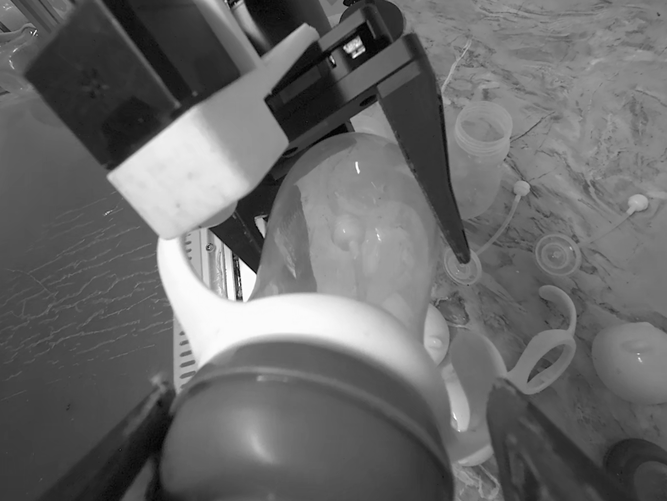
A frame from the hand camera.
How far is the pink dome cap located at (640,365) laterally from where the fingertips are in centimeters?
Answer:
Right by 27.3cm
